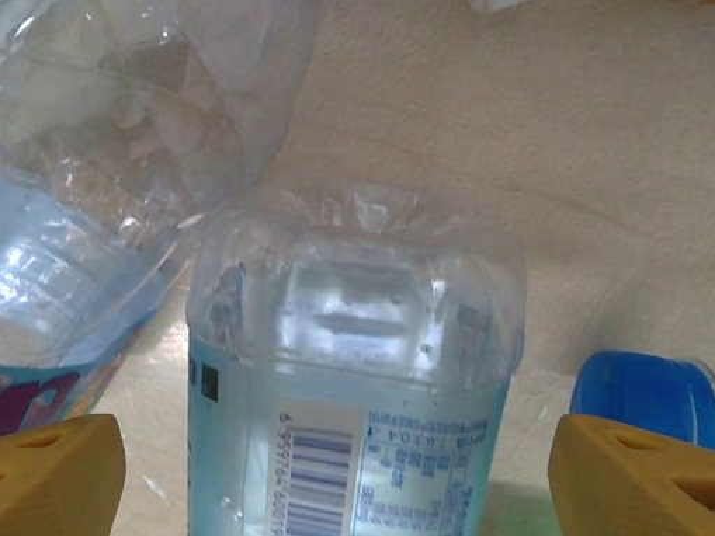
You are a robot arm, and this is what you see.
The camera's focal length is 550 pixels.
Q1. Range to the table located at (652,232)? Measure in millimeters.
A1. Roughly 130mm from the viewpoint.

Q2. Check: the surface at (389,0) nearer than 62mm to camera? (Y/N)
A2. N.

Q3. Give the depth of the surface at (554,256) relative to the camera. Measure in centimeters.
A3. The depth is 13.3cm.

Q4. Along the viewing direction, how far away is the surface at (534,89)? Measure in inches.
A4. Roughly 4.8in from the viewpoint.

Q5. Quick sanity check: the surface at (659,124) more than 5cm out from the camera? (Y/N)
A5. Y.

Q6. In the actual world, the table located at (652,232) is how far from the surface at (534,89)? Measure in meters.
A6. Roughly 0.043m.

